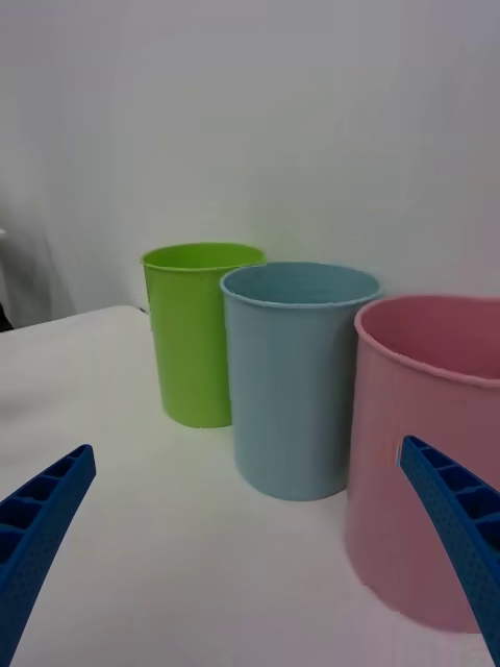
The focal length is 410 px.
> Which of these two is further from the camera: the pink bin seen at (427, 406), pixel (82, 354)?
[A] the pink bin seen at (427, 406)
[B] pixel (82, 354)
[B]
> Which of these two is further from the camera: pixel (297, 441), pixel (270, 235)?
[A] pixel (297, 441)
[B] pixel (270, 235)
[B]
> Which of these two is further from the camera: pixel (39, 381), pixel (245, 123)?
[A] pixel (245, 123)
[B] pixel (39, 381)
[B]
> Which of these two is further from the camera: pixel (176, 604), pixel (218, 389)?
[A] pixel (176, 604)
[B] pixel (218, 389)
[B]
